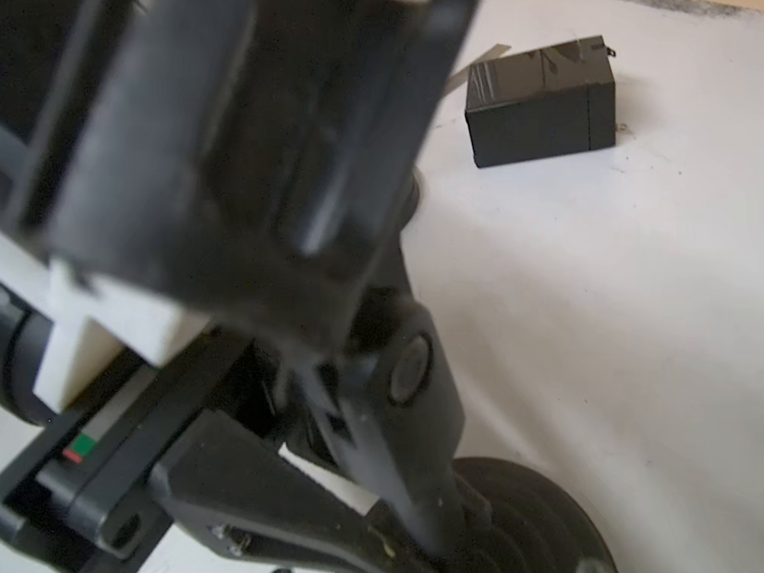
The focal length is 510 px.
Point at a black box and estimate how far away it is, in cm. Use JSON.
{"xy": [541, 97], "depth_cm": 34.3}
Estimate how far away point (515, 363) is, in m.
0.26
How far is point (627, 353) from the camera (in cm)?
25.1
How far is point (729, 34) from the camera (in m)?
0.42
